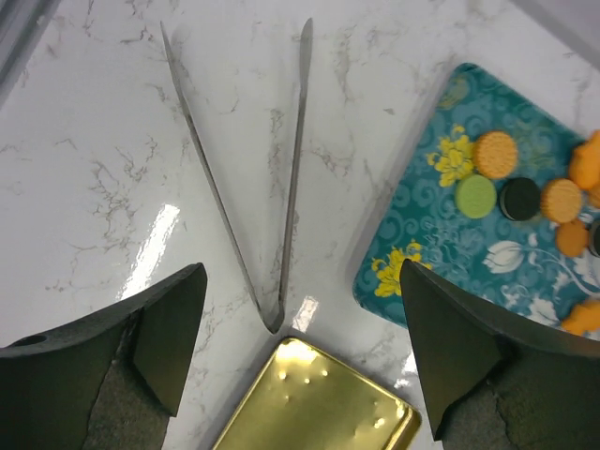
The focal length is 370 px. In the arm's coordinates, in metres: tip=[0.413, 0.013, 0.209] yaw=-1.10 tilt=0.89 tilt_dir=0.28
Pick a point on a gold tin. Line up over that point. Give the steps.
Gold tin: pixel (307, 402)
Where the gripper would land: (256, 244)
Offset right in the image ≈ 0.049 m
Offset up in the image ≈ -0.155 m
Image right, in the arm's axes = (cos(yaw), sin(yaw)) = (cos(-1.10), sin(-1.10)) = (0.454, -0.891)
Image up, in the arm's axes = (-sin(yaw), cos(yaw)) = (0.891, 0.454)
Move = offset right × image right + offset up × image up = 0.049 × (0.454, -0.891) + (-0.155) × (0.891, 0.454) = (-0.116, -0.114) m
Goal = tip + move = (0.413, 0.013) + (-0.116, -0.114) = (0.297, -0.101) m
Length of the move = √((-0.116)² + (-0.114)²) = 0.163 m
Lined up before moving (within 0.02 m)? 0.163 ≥ 0.02, so no
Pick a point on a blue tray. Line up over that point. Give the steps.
Blue tray: pixel (507, 262)
Where the gripper would land: (256, 244)
Offset right in the image ≈ 0.270 m
Offset up in the image ≈ -0.023 m
Image right, in the arm's axes = (cos(yaw), sin(yaw)) = (cos(-1.10), sin(-1.10)) = (0.454, -0.891)
Image up, in the arm's axes = (-sin(yaw), cos(yaw)) = (0.891, 0.454)
Move = offset right × image right + offset up × image up = 0.270 × (0.454, -0.891) + (-0.023) × (0.891, 0.454) = (0.102, -0.251) m
Goal = tip + move = (0.413, 0.013) + (0.102, -0.251) = (0.515, -0.238) m
Length of the move = √(0.102² + (-0.251)²) = 0.271 m
Lined up before moving (within 0.02 m)? 0.271 ≥ 0.02, so no
